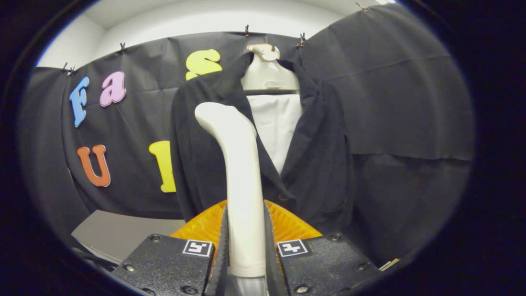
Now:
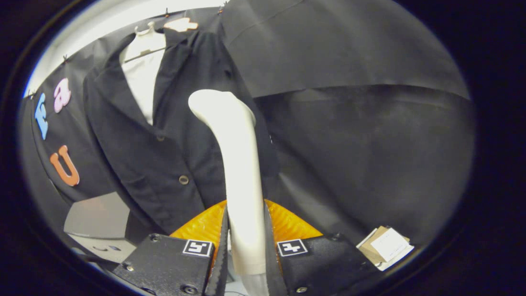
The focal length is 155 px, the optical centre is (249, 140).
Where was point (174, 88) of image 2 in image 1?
[312, 150]
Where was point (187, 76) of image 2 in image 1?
[322, 138]
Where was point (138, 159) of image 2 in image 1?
hidden
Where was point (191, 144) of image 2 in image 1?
[310, 206]
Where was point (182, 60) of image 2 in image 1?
[320, 117]
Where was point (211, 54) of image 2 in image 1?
[338, 115]
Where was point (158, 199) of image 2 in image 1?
hidden
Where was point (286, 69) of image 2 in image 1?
[373, 131]
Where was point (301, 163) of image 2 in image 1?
[355, 214]
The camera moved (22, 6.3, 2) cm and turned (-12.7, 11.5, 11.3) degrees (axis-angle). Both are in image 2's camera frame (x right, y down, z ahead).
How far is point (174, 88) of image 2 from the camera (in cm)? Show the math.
Match in image 1: (312, 150)
Lens distortion: too large to triangulate
Depth by eye ≈ 28.7 cm
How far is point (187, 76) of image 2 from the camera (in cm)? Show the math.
Match in image 1: (322, 138)
Lens distortion: too large to triangulate
Depth by eye ≈ 29.6 cm
